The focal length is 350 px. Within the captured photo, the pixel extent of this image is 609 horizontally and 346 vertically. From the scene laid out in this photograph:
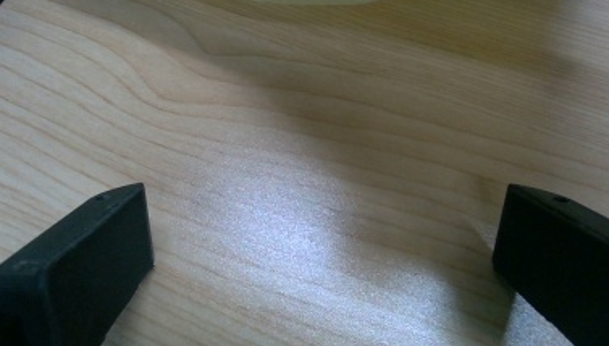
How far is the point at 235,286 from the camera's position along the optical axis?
0.307ft

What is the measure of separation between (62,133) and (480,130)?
0.14 m

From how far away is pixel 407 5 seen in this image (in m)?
0.15

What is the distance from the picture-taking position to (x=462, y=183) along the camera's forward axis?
11.0cm

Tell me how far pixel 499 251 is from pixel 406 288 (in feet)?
0.09

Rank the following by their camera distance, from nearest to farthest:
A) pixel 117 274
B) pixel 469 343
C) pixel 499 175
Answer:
pixel 117 274
pixel 469 343
pixel 499 175

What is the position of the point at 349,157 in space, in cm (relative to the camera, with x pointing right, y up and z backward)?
(1.4, 0.5, -11.2)

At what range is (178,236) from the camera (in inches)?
3.90

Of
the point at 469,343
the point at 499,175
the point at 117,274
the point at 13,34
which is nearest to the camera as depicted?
the point at 117,274

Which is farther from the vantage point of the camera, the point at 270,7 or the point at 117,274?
the point at 270,7

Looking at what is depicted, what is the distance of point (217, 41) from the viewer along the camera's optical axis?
13.3cm

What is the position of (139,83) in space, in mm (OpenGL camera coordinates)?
(-59, 32, -123)

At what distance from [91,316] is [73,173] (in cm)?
6.2

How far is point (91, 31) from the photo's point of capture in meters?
0.13

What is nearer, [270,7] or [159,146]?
[159,146]

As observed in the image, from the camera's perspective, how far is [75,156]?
11.0 cm

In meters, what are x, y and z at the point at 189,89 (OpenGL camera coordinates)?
(-0.041, 0.029, -0.122)

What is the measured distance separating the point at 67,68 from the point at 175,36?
4.1 centimetres

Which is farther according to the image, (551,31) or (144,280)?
(551,31)

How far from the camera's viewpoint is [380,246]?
100 millimetres

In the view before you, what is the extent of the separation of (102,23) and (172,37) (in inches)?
1.19

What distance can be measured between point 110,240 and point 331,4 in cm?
12.4

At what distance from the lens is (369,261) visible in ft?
0.32
